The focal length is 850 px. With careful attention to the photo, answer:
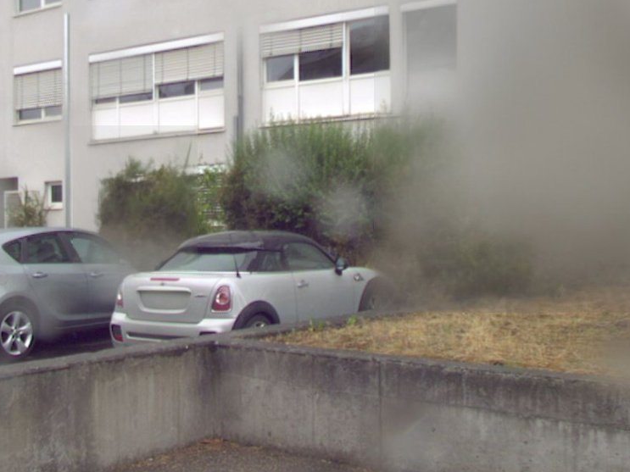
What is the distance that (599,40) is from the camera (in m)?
16.2

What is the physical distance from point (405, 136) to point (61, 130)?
9680 mm

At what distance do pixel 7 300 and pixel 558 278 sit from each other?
622 centimetres

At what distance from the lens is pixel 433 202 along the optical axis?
1758cm

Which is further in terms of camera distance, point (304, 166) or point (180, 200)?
point (180, 200)

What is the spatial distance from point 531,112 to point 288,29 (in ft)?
18.4

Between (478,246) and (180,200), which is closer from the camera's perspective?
(478,246)

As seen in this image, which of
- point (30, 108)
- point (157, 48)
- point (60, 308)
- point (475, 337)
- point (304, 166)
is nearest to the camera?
point (475, 337)

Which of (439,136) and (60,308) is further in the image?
(439,136)

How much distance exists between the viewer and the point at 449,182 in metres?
17.5

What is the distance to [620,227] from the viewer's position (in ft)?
52.9

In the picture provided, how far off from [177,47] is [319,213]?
8.81 meters

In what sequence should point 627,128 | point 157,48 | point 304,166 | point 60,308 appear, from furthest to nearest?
point 157,48, point 627,128, point 304,166, point 60,308

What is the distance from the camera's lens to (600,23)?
16185mm

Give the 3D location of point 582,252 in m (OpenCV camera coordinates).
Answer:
(3.17, 0.18, 10.93)

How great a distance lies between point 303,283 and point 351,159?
4868 mm

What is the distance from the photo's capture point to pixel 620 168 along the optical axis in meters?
16.3

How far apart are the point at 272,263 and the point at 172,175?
12.9 meters

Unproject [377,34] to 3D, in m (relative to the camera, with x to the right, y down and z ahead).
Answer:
(1.55, -5.03, 22.09)

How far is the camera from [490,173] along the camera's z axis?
1713 centimetres

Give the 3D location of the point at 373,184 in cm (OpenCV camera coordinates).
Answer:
(85, -78, 1329)

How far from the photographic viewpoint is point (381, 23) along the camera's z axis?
69.1 ft

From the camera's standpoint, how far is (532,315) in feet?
25.6
